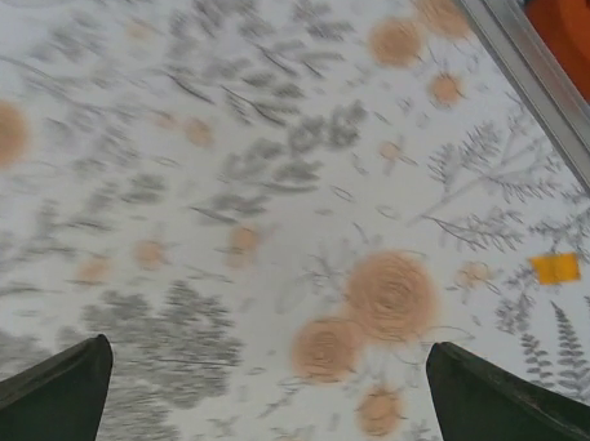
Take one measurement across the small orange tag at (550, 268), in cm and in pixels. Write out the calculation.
Physical size ≈ 2.4 cm
Edge pixels: (534, 271), (579, 265)
Size in the image = √((579 − 534)² + (271 − 265)²) = 45 px
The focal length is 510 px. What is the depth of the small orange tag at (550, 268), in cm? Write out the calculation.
Distance = focal length × physical size / size in the image = 510 × 2.4 / 45 = 27.2 cm
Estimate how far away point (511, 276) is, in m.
0.26
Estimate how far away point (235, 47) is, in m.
0.27
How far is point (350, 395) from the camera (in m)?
0.24
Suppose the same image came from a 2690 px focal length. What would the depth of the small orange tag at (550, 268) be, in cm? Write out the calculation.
Distance = focal length × physical size / size in the image = 2690 × 2.4 / 45 = 143.5 cm
